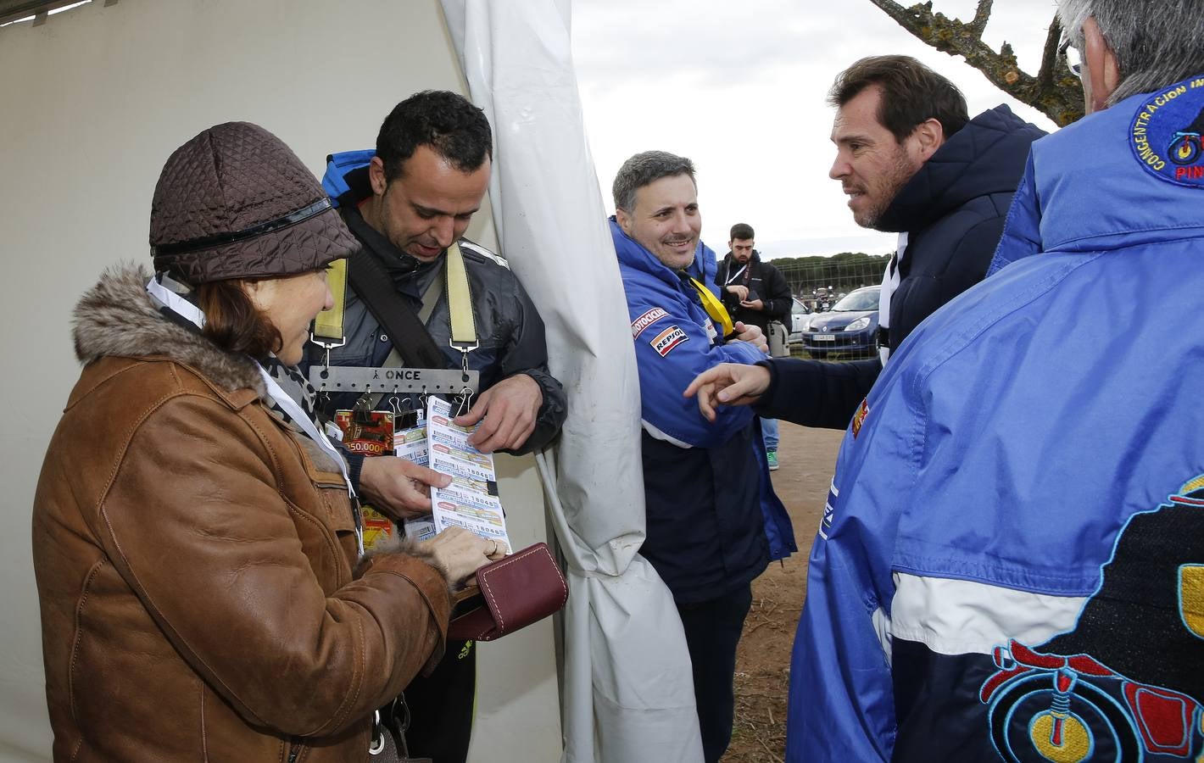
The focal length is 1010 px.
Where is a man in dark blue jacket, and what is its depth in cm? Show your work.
Position in the image: (916, 203)
Endpoints: (833, 427), (952, 85)
Apparent span = √((952 − 833)² + (427 − 85)²) = 362 px
Actual span ≈ 64.8 cm
Distance = focal length × actual span / apparent span = 1010 × 64.8 / 362 = 180.8 cm
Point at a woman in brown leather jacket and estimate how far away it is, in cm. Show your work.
Position in the image: (221, 498)
Endpoints: (207, 132), (231, 759)
Apparent span = √((231 − 207)² + (759 − 132)²) = 627 px
Actual span ≈ 68.9 cm
Distance = focal length × actual span / apparent span = 1010 × 68.9 / 627 = 111.0 cm
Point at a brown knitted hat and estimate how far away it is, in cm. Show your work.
Position in the image: (242, 211)
Endpoints: (155, 198), (346, 228)
Apparent span = √((346 − 155)² + (228 − 198)²) = 193 px
Actual span ≈ 22.3 cm
Distance = focal length × actual span / apparent span = 1010 × 22.3 / 193 = 116.7 cm
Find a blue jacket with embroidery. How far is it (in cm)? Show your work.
Position in the image: (693, 449)
Endpoints: (614, 221), (730, 590)
Apparent span = √((730 − 614)² + (590 − 221)²) = 387 px
Actual span ≈ 78.3 cm
Distance = focal length × actual span / apparent span = 1010 × 78.3 / 387 = 204.3 cm
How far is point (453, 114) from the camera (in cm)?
172.0
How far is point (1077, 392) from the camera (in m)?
0.914
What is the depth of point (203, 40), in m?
2.335
